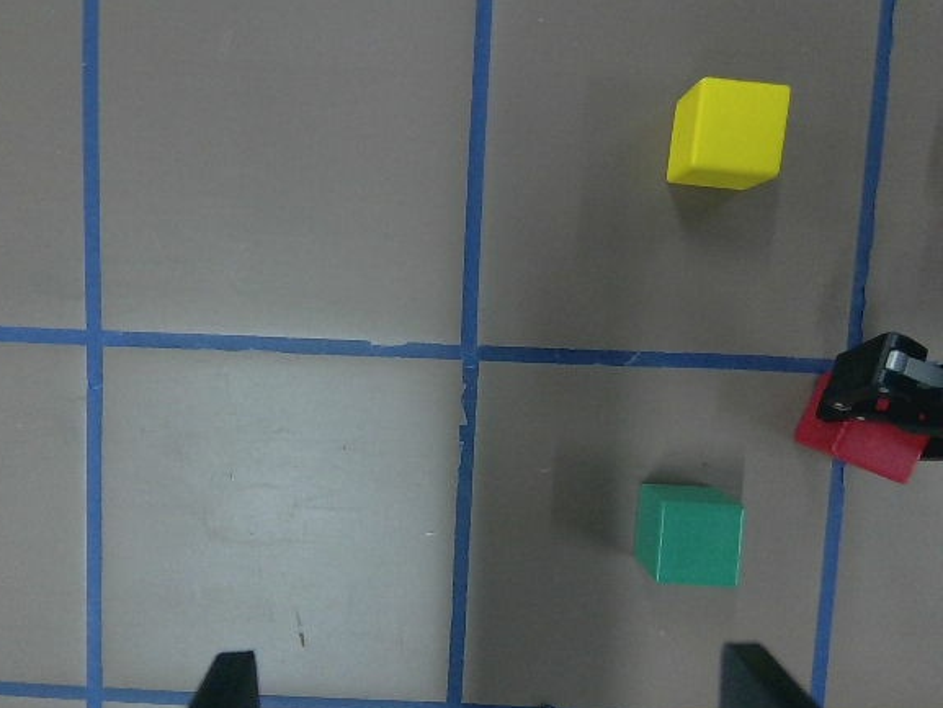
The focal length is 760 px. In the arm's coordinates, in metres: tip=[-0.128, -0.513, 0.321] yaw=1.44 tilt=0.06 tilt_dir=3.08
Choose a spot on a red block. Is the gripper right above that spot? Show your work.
Red block: pixel (886, 450)
Going straight down, the gripper lands at: (450, 451)
Error right in the image ≈ 0.249 m
Error up in the image ≈ 0.002 m
Image right, in the arm's axes = (cos(yaw), sin(yaw)) = (cos(1.44), sin(1.44)) = (0.130, 0.991)
Image up, in the arm's axes = (-sin(yaw), cos(yaw)) = (-0.991, 0.130)
Move = error right × image right + error up × image up = 0.249 × (0.130, 0.991) + 0.002 × (-0.991, 0.130) = (0.030, 0.247) m
Target = tip + move = (-0.128, -0.513) + (0.030, 0.247) = (-0.098, -0.266) m
Distance to move = √(0.030² + 0.247²) = 0.249 m
Lined up (within 0.02 m)? 0.249 ≥ 0.02, so no
